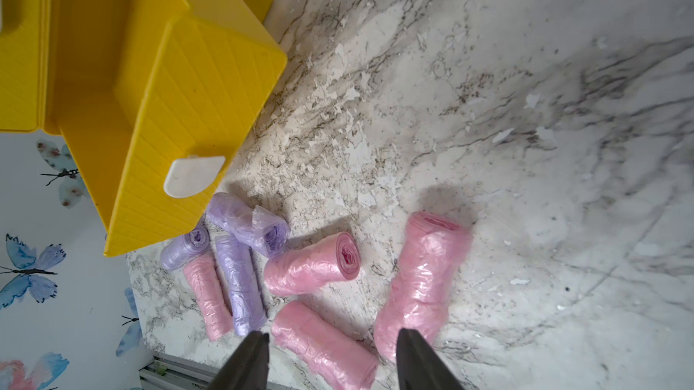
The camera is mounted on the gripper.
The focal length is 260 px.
* **required lateral move for the small white handle located at (192, 173):** left
* **the pink roll located at (335, 358) lateral position vs fingertips:** 0.7 cm to the right
* **the purple roll located at (234, 252) fingertip range:** 22.6 cm
* **TCP approach distance the pink roll located at (335, 358):** 7.8 cm
